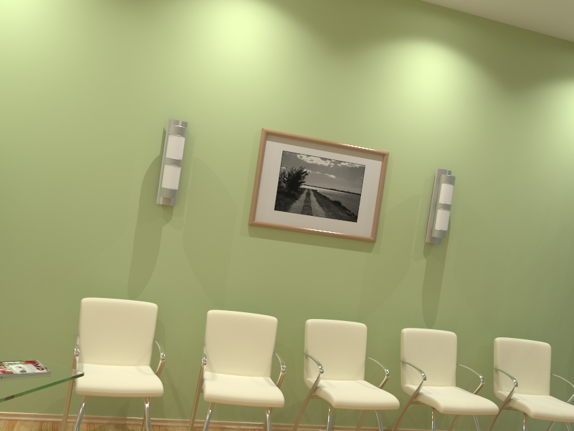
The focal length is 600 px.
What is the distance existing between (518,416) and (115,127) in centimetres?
397

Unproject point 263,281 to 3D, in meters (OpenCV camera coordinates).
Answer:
(-0.17, 0.48, 4.36)

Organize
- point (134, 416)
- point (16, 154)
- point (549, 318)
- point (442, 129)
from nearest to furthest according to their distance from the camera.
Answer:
point (16, 154) < point (134, 416) < point (442, 129) < point (549, 318)

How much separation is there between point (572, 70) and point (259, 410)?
374cm

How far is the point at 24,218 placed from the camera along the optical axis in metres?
3.91

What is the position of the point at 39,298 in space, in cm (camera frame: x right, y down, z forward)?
(-162, 54, 395)

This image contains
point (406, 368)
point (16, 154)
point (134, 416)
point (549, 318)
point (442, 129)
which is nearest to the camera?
point (16, 154)

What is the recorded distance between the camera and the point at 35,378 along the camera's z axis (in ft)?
9.69

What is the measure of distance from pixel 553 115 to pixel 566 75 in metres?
0.36

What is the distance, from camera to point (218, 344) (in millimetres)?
4042

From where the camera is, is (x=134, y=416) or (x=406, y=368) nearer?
(x=134, y=416)

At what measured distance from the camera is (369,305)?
4594mm

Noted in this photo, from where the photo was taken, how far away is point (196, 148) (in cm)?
419

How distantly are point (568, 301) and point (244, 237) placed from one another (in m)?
2.87

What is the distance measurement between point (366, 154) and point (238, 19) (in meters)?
1.34

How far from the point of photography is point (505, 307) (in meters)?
4.93

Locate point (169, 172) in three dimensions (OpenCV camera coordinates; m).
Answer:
(-0.78, -0.28, 4.01)

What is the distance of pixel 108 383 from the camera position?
11.2ft

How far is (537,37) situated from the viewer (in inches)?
193

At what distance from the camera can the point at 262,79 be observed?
14.1ft

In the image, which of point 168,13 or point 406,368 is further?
point 406,368

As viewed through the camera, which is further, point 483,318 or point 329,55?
point 483,318

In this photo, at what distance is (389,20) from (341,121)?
848mm
